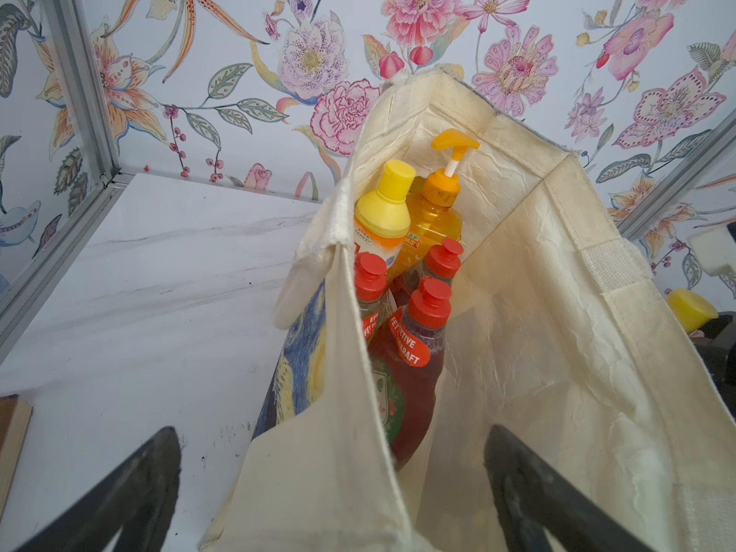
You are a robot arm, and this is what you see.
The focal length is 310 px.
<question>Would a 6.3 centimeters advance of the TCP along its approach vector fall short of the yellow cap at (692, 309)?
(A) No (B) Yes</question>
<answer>(B)</answer>
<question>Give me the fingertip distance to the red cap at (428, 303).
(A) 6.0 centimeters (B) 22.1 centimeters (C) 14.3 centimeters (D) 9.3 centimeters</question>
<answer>(C)</answer>
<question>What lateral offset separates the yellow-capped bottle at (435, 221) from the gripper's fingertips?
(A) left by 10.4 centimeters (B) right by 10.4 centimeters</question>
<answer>(B)</answer>
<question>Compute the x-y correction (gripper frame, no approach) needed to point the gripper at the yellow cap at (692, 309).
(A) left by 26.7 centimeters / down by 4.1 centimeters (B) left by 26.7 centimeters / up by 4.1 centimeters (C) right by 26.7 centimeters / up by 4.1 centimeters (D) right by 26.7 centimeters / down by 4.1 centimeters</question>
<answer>(D)</answer>
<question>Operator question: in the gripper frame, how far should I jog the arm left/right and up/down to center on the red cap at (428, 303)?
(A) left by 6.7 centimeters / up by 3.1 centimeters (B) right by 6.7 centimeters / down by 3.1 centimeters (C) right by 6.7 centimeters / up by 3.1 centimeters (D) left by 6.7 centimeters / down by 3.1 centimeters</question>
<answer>(B)</answer>
